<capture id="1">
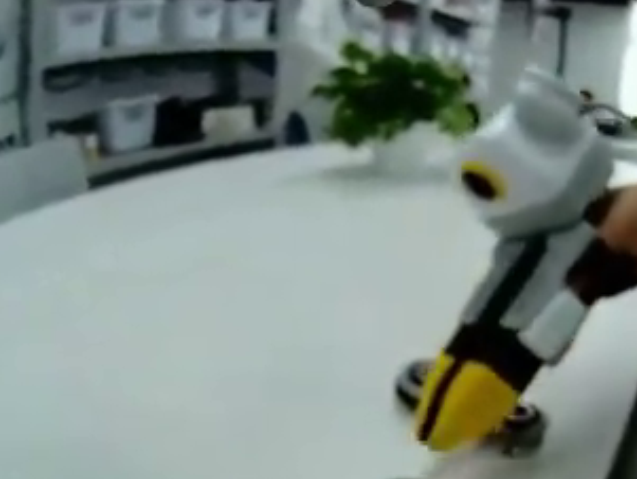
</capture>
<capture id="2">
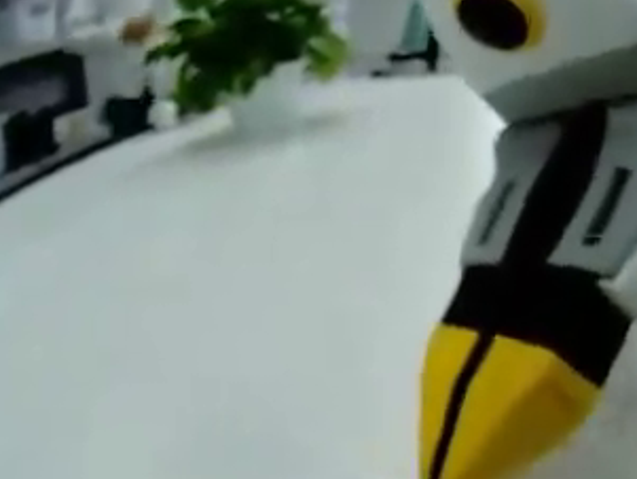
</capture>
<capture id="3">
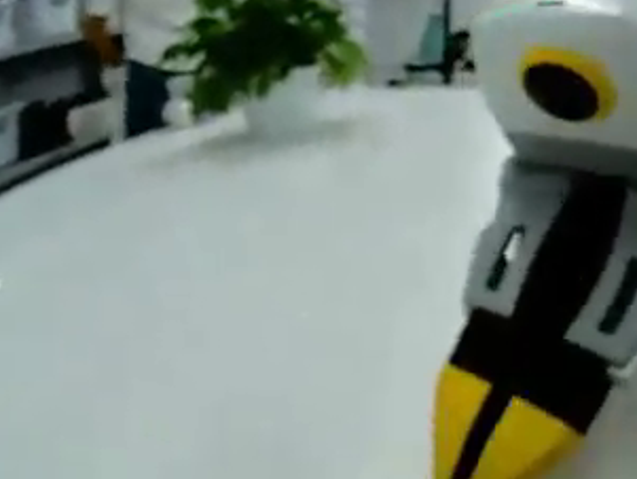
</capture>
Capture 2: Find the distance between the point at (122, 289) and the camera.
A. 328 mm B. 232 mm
A
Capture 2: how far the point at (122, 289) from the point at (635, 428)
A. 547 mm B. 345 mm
B
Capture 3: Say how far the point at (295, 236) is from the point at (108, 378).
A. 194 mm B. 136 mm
A
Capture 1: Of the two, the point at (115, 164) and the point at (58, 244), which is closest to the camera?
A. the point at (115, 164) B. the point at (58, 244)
B
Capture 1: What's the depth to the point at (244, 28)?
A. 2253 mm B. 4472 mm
A
